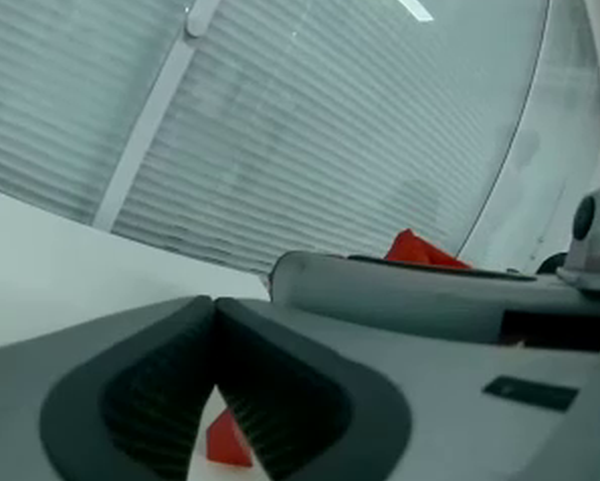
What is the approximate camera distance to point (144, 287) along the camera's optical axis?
1.086 ft

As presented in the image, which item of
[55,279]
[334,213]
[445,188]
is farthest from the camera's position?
[445,188]

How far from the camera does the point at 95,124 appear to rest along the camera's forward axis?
329 mm

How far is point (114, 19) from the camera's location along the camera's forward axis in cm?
26.8

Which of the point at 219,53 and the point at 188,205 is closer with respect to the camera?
the point at 219,53

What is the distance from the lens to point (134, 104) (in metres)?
0.343

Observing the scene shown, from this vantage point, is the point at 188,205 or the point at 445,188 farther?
the point at 445,188

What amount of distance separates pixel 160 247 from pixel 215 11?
384 millimetres

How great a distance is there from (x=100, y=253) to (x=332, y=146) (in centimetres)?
42.5

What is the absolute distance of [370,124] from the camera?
575 mm

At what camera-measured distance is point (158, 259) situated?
398 mm

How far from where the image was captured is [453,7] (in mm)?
558

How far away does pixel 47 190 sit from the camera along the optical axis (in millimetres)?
336

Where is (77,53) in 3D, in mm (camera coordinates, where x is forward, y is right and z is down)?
(267, -278, -229)

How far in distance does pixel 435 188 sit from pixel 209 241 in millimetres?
585

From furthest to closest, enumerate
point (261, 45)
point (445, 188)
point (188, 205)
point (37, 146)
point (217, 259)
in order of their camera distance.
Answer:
point (445, 188), point (217, 259), point (188, 205), point (261, 45), point (37, 146)

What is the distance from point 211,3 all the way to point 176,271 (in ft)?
1.231

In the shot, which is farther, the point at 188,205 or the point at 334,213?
the point at 334,213

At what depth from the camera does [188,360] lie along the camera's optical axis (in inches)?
3.66

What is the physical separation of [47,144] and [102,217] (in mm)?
134

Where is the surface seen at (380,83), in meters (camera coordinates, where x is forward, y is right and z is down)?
(0.543, 0.168, -0.286)

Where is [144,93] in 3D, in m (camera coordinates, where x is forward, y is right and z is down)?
(0.342, -0.208, -0.194)

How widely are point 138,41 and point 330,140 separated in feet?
1.208
